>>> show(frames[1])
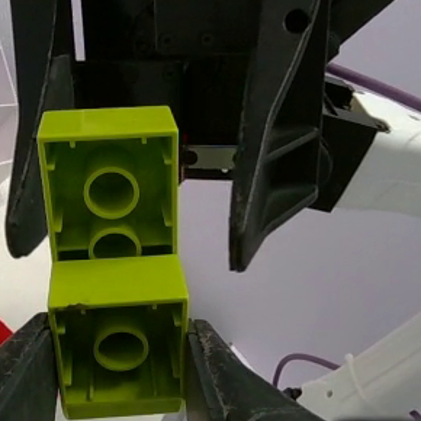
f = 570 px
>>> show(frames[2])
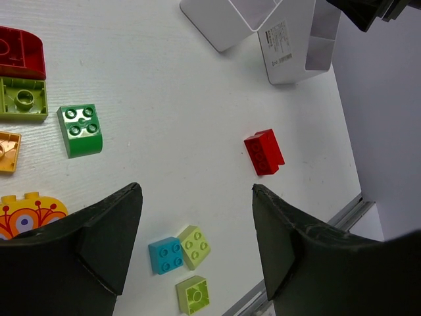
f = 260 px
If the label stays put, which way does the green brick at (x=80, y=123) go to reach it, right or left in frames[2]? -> right
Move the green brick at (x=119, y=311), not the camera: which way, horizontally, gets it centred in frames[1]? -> right
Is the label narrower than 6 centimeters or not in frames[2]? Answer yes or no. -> yes
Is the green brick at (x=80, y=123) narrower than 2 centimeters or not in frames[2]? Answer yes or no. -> no
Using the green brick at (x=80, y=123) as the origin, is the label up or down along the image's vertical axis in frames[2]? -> up
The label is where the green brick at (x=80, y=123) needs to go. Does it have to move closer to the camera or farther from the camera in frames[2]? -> farther
